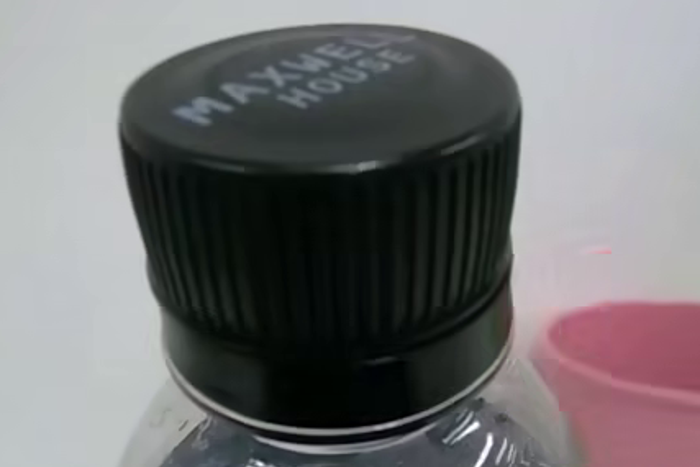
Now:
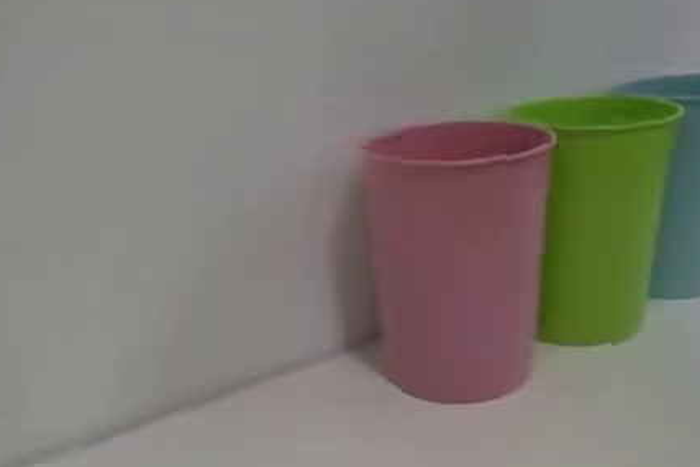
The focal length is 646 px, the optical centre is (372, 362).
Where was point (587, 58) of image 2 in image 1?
out of view
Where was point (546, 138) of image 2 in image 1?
out of view
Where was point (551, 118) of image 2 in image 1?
out of view
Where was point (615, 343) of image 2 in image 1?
out of view
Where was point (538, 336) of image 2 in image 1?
out of view
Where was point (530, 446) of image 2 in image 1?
out of view
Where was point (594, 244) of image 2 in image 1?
out of view
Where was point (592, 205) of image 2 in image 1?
out of view
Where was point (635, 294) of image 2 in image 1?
out of view
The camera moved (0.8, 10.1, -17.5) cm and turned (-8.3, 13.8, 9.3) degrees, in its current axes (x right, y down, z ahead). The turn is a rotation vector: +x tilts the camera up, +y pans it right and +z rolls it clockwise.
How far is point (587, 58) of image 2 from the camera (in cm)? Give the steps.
Same point in image 1: out of view, so can't triangulate
Depth: about 70.5 cm
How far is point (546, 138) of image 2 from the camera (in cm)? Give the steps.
Same point in image 1: out of view, so can't triangulate
Depth: about 55.1 cm
